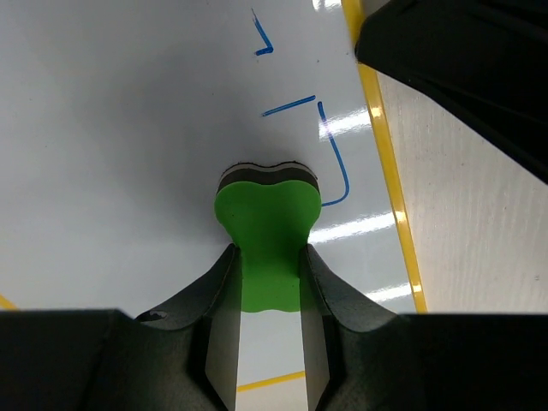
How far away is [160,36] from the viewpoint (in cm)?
11.2

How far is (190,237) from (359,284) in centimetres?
9.2

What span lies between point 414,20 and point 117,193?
12.7 centimetres

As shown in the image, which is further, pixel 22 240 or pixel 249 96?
pixel 22 240

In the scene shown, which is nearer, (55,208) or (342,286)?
(342,286)

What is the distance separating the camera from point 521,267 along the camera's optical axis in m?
0.177

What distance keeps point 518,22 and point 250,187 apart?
86 mm

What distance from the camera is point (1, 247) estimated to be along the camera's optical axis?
0.161 m

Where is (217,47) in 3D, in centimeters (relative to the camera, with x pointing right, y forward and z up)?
(-2.0, 11.4, 5.6)

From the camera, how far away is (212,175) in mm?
141

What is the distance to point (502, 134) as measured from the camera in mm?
78

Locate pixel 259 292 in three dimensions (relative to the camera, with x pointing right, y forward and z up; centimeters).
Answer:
(-0.8, 14.9, -3.6)

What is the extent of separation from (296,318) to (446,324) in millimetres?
171

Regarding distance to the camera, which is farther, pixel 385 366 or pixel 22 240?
pixel 22 240

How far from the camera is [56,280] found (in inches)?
6.86

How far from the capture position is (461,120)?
0.086m

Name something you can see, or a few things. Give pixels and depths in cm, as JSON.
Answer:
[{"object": "whiteboard", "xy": [129, 128], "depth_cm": 12.9}]

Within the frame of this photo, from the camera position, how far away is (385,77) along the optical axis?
120 millimetres
